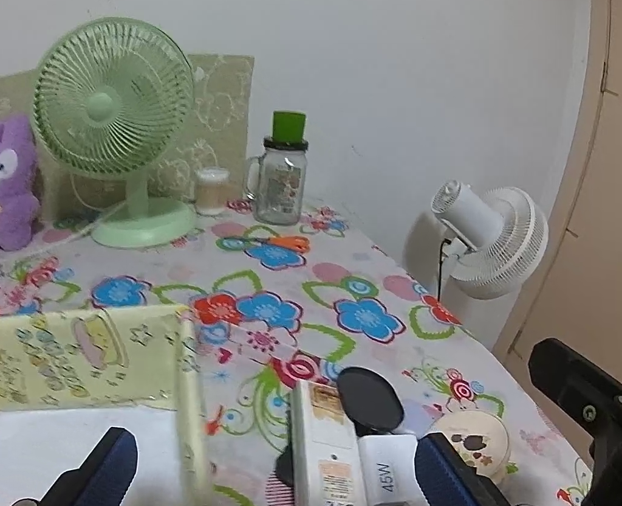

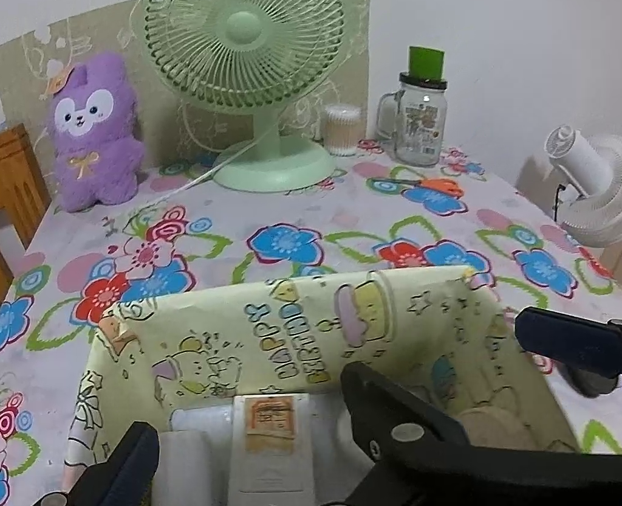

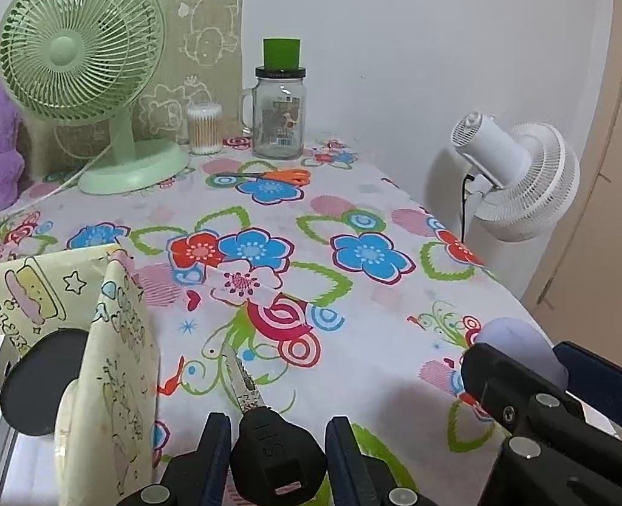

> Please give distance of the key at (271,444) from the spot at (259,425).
~1.0 cm
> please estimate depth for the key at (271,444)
~10.3 cm
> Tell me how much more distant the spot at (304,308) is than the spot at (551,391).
~20.6 cm
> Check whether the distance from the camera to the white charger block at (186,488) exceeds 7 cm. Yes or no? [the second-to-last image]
yes
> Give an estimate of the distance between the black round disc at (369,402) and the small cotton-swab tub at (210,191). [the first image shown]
~45.6 cm
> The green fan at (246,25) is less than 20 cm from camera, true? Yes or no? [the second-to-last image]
no
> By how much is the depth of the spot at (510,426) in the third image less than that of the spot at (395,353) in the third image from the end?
28.0 cm
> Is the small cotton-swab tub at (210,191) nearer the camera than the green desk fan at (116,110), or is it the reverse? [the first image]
the green desk fan
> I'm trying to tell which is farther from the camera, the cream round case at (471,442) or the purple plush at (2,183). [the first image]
the purple plush
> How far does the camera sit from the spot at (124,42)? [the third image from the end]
~34.2 cm
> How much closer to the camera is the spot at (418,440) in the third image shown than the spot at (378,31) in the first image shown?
46.2 cm
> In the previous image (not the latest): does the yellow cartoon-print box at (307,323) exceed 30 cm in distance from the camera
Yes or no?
no
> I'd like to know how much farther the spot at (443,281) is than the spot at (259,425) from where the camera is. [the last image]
~22.9 cm
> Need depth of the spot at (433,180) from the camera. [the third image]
~87.1 cm
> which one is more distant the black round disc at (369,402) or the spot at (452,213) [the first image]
the spot at (452,213)
